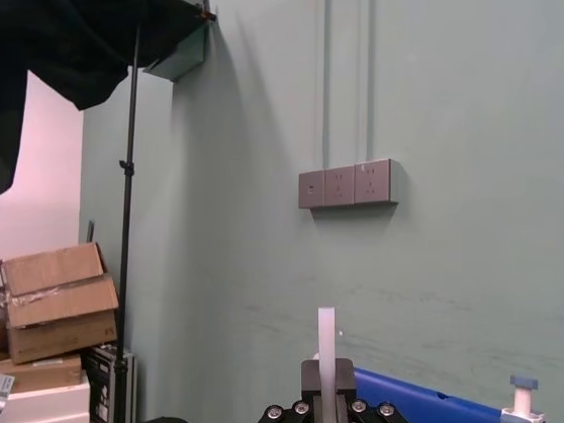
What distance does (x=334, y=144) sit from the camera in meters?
0.942

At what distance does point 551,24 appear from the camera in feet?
2.032

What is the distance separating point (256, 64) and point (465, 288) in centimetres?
85.9

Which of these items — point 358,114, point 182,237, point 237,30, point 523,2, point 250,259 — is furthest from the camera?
point 182,237

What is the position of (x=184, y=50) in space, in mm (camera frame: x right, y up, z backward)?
(-328, 544, -1383)

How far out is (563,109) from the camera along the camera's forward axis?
1.961 ft

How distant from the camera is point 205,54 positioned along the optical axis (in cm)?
141.0

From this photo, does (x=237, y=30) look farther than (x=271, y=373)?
Yes

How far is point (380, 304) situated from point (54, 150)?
2.217m

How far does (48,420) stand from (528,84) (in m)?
1.801

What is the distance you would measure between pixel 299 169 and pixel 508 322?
0.592 m

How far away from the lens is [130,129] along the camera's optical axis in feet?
4.027

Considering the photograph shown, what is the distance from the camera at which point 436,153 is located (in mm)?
750

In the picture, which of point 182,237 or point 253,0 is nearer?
point 253,0

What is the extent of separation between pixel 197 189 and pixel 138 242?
0.515 meters

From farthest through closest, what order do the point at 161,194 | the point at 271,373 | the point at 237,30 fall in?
the point at 161,194 > the point at 237,30 > the point at 271,373

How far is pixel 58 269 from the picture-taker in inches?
65.52

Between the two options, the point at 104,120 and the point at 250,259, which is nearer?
the point at 250,259

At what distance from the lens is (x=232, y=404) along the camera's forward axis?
1177 millimetres

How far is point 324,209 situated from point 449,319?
0.377 m

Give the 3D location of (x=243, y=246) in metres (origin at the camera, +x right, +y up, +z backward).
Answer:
(-0.114, -0.104, -1.183)

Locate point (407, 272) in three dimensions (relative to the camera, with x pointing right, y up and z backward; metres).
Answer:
(0.251, -0.122, -0.776)

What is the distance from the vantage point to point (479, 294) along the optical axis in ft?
2.194
